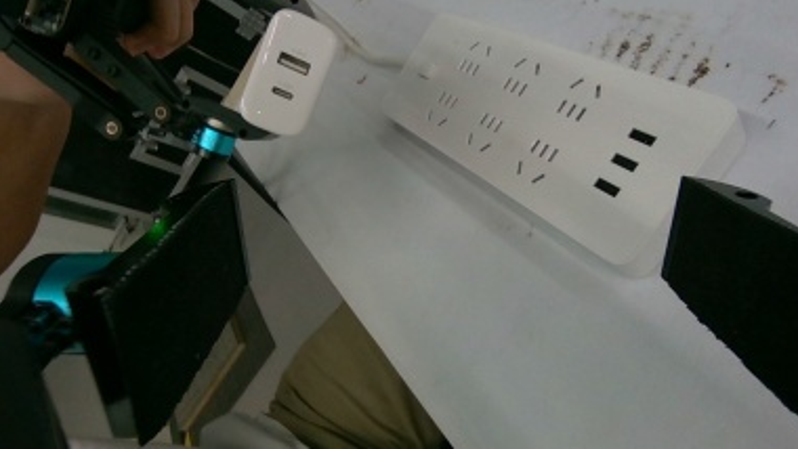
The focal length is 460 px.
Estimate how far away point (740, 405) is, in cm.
18.0
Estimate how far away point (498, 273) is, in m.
0.27
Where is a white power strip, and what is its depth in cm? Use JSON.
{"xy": [584, 135], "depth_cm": 23.0}
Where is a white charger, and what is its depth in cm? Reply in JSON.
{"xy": [274, 91], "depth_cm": 18.0}
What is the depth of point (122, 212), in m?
1.94
